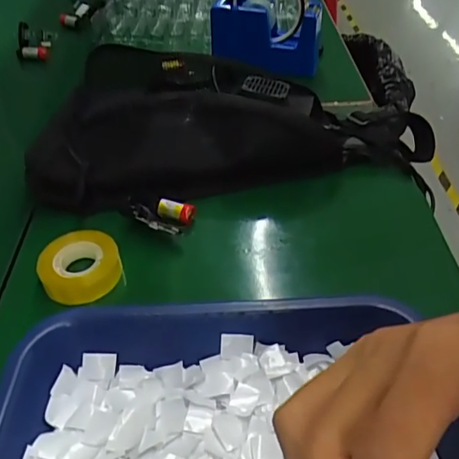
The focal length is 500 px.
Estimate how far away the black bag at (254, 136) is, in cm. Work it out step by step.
Edges: (28, 149), (434, 146)
Real size ≈ 37.3 cm
Size in the image = √((434 - 28)² + (149 - 146)²) = 406 px
Depth = focal length × real size / size in the image = 500 × 37.3 / 406 = 45.9 cm
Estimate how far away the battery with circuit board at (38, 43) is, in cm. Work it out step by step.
Edges: (22, 21), (22, 60)
Real size ≈ 4.9 cm
Size in the image = 60 - 21 = 39 px
Depth = focal length × real size / size in the image = 500 × 4.9 / 39 = 62.8 cm
